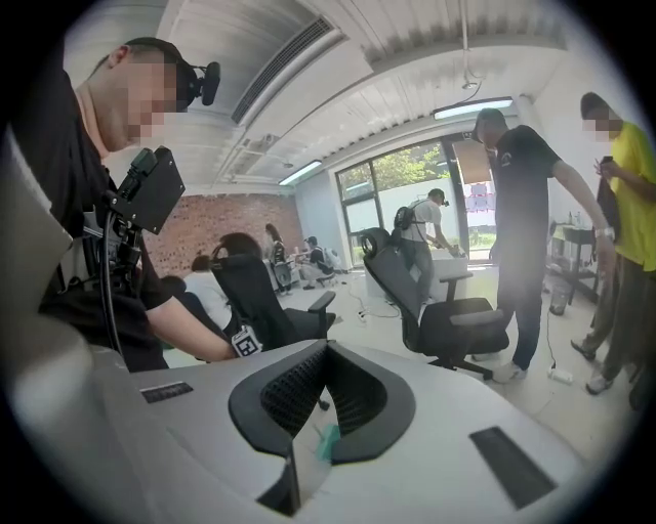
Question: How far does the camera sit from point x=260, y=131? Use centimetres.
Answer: 229

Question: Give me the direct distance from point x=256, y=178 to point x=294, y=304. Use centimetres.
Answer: 445

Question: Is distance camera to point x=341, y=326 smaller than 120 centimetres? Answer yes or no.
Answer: No

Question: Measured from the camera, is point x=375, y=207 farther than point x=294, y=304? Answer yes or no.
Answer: Yes

